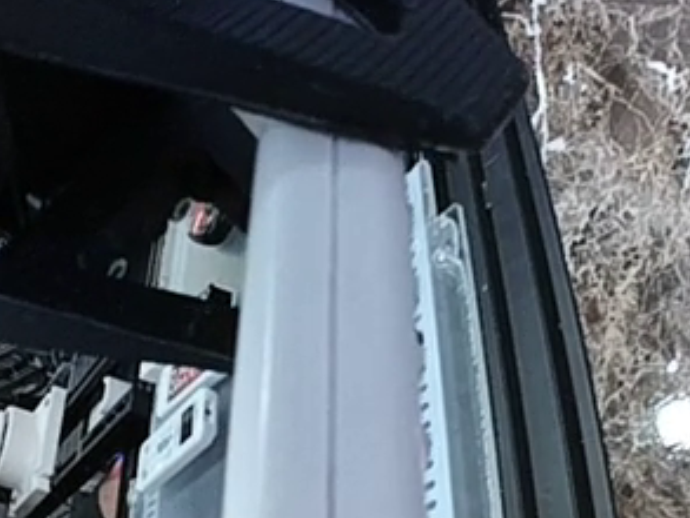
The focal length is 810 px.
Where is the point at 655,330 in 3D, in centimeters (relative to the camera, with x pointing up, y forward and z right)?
(-2.9, 30.4, 12.3)

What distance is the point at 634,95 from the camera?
0.358 meters

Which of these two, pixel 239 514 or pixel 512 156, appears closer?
pixel 239 514

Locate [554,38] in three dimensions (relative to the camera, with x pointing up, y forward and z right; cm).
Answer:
(12.1, 42.6, 11.7)

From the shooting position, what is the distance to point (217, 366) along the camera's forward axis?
0.472 ft

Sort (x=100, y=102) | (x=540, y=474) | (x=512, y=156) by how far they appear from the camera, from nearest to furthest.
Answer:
1. (x=100, y=102)
2. (x=540, y=474)
3. (x=512, y=156)

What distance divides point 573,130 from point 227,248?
0.410m

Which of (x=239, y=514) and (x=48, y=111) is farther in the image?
(x=48, y=111)

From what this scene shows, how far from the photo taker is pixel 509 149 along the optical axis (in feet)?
1.406

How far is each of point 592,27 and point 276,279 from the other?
37.4 cm

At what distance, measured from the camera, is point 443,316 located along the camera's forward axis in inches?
16.72

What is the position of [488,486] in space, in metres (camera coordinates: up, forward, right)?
(-0.102, 0.351, 0.065)

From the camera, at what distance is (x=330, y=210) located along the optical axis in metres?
0.079

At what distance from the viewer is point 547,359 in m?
0.351

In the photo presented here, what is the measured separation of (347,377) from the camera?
67 mm

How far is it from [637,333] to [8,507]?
3.098 feet

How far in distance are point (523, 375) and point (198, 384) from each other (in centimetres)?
35.3

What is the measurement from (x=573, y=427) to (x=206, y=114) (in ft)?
0.735

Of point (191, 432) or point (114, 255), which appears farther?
point (191, 432)

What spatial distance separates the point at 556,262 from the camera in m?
0.369

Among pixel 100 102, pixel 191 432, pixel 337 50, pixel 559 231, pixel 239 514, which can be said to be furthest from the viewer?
pixel 191 432

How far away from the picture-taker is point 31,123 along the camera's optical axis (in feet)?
0.455
